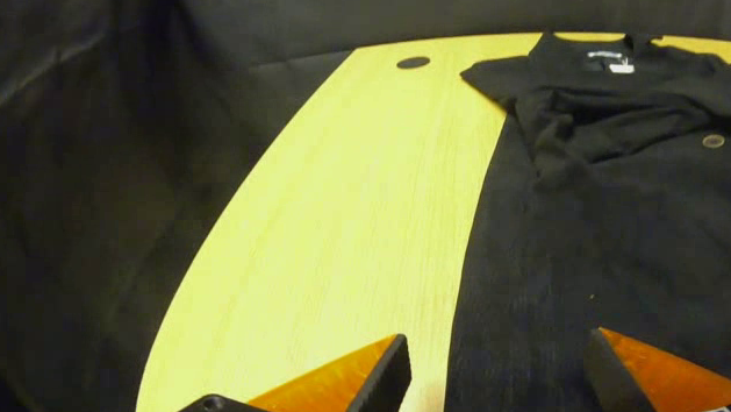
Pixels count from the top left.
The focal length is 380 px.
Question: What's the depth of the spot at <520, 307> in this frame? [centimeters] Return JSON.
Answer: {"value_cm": 17.3}

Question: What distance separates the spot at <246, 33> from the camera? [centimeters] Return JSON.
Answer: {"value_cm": 70.1}

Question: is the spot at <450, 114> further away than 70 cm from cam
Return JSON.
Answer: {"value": false}

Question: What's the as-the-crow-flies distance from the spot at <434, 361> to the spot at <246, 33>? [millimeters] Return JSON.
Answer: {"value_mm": 791}

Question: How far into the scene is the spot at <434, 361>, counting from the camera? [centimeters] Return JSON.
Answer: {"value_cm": 17.4}

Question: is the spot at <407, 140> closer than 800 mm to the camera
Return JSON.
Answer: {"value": true}

